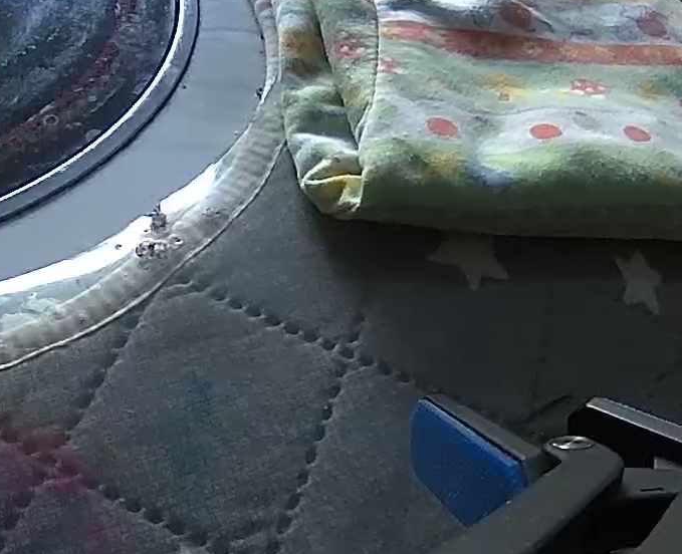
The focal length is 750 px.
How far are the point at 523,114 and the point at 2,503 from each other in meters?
0.177

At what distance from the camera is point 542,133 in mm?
213

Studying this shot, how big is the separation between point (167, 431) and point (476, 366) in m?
0.079

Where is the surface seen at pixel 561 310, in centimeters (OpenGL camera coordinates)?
(6.3, -1.0, -20.7)

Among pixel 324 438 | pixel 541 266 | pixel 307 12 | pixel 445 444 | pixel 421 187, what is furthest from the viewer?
pixel 307 12

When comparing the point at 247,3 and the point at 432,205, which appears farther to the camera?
the point at 247,3

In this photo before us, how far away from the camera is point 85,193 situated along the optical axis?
0.194m

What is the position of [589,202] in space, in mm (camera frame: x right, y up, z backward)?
(73, 20, -208)

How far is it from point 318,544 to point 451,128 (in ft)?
0.377

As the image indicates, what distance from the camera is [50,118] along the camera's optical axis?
0.207 m

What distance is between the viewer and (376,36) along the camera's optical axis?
0.225 metres

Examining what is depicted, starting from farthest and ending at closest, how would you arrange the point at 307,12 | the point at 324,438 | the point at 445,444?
the point at 307,12 → the point at 324,438 → the point at 445,444

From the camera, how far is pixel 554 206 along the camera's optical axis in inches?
8.08

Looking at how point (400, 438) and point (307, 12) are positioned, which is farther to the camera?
point (307, 12)

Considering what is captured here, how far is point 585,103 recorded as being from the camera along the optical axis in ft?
0.753

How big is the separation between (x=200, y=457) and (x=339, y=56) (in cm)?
12.8

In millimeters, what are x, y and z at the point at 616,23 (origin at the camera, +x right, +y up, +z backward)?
(110, 93, -265)

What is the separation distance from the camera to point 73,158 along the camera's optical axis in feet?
0.657

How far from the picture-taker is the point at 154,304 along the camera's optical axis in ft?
0.580

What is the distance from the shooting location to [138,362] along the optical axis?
167 mm

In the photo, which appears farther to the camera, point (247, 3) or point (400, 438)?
point (247, 3)

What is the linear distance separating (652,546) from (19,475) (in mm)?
124

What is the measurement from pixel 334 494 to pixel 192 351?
0.047m
